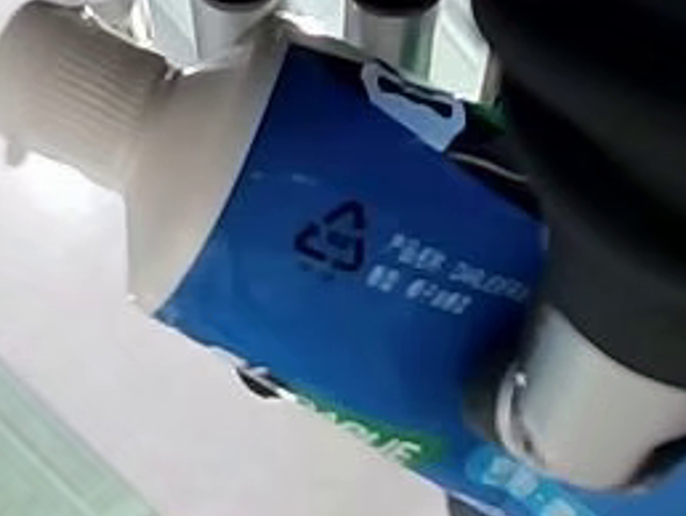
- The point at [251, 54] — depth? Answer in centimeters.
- 11.6 cm
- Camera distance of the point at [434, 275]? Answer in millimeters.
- 112 mm
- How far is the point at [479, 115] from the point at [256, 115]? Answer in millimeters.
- 32 mm
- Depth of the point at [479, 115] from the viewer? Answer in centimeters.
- 11.9 cm
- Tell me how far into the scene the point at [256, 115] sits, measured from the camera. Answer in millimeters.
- 113 mm
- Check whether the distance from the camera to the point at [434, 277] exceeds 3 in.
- yes
